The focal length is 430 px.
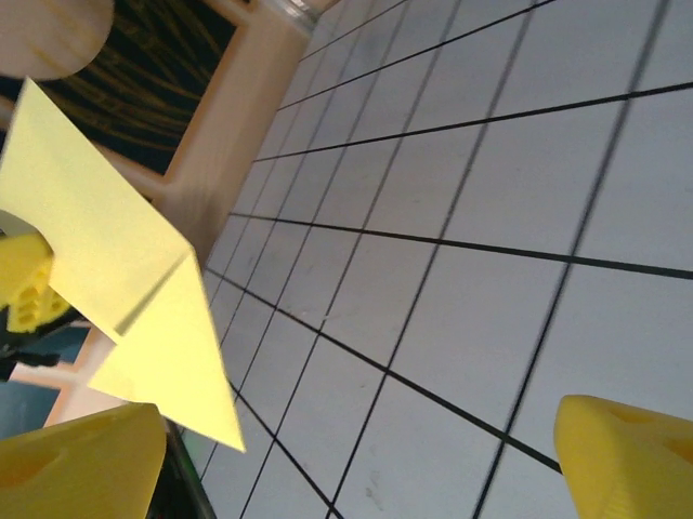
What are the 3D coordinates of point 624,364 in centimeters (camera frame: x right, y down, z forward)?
(12.4, 4.5, 18.9)

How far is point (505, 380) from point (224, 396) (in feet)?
0.493

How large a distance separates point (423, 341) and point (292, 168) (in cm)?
37.2

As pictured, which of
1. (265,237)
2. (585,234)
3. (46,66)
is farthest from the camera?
(46,66)

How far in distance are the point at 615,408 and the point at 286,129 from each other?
2.141 feet

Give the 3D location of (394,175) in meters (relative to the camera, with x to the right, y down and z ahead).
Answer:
(0.044, -0.080, 0.388)

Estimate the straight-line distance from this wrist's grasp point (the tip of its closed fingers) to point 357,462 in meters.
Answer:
0.220

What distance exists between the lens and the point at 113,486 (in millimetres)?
76

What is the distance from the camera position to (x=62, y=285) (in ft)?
0.747

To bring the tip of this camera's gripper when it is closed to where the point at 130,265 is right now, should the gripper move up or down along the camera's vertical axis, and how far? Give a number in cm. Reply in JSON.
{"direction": "up", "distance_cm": 3.4}

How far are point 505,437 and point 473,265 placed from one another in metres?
0.106

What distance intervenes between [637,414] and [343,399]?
264mm

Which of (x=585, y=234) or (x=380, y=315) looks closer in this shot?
(x=585, y=234)

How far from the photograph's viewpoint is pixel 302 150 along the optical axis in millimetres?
581

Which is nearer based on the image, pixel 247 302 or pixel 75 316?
pixel 75 316

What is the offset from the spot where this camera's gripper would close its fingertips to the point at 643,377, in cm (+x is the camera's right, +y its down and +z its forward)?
(12.6, 1.5, 8.9)

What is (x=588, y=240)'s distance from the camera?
22.4 centimetres

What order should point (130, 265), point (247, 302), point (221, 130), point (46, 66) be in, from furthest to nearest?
point (221, 130) → point (46, 66) → point (247, 302) → point (130, 265)

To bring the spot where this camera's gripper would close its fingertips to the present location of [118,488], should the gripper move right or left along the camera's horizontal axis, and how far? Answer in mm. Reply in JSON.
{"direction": "left", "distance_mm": 44}

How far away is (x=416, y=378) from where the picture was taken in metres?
0.278

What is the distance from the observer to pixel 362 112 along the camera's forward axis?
1.602ft

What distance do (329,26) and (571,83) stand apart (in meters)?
0.542

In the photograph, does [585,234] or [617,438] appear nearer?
[617,438]

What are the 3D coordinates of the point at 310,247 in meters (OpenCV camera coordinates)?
(-0.038, -0.018, 0.460)

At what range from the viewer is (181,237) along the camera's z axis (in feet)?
0.604

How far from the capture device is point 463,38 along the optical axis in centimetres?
38.5

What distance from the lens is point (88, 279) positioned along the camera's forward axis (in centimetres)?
21.8
